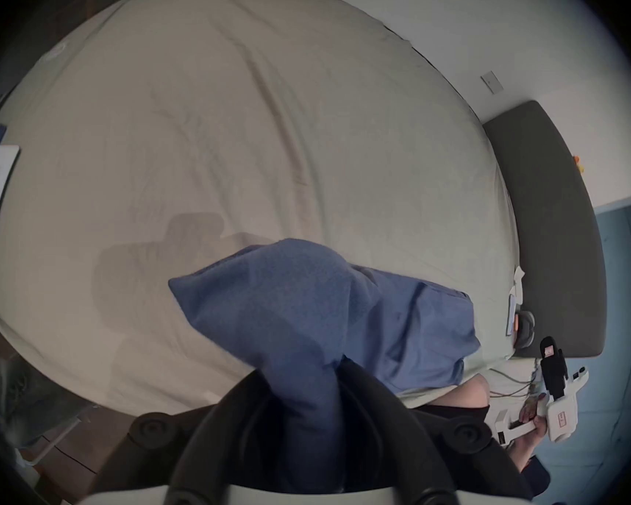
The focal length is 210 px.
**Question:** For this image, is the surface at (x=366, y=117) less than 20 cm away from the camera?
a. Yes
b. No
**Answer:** b.

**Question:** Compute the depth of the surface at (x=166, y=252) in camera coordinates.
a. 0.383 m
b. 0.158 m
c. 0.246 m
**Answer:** b.

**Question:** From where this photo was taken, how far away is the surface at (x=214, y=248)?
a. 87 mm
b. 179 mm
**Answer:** b.

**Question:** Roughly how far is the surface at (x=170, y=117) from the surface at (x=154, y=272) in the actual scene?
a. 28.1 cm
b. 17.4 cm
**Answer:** b.

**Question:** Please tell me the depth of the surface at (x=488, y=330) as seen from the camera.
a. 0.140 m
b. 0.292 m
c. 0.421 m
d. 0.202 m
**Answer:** c.

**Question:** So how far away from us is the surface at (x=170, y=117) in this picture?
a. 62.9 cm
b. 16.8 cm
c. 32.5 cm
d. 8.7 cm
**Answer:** b.

